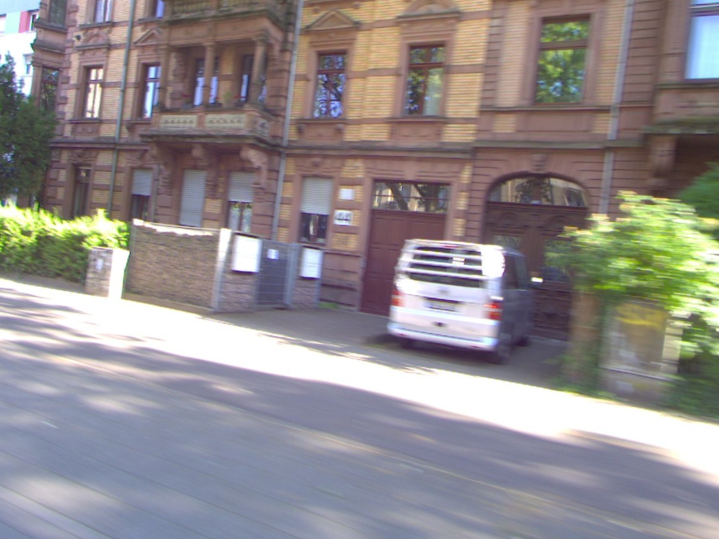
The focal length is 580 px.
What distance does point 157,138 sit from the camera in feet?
59.0

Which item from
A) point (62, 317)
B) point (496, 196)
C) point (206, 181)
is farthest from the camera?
point (206, 181)

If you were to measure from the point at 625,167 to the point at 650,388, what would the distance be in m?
7.34

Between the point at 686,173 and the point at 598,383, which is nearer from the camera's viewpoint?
the point at 598,383

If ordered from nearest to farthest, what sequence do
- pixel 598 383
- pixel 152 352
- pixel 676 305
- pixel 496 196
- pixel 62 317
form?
pixel 152 352 → pixel 676 305 → pixel 598 383 → pixel 62 317 → pixel 496 196

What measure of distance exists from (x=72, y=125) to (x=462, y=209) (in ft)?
50.6

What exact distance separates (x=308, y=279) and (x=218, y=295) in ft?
12.2

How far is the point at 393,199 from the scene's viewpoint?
1863 centimetres

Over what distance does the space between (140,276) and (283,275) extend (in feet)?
11.2

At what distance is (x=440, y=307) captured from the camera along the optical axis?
9.63 m

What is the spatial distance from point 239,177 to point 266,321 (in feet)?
25.0

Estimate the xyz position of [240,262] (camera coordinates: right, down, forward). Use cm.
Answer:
(-251, -14, 1212)

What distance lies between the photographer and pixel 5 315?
28.0 ft

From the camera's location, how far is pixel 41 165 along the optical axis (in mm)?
18397

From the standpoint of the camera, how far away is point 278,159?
17.6 metres

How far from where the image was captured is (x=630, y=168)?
45.4 ft

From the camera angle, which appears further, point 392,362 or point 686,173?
point 686,173

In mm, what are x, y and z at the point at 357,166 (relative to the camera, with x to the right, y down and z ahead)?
(-67, -2846, 16756)

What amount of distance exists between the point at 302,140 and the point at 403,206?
412cm

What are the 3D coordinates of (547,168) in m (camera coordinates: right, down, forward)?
(4.58, -2.37, 14.72)

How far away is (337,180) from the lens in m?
17.0

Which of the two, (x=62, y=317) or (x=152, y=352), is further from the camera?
(x=62, y=317)

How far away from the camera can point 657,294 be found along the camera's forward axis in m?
7.97
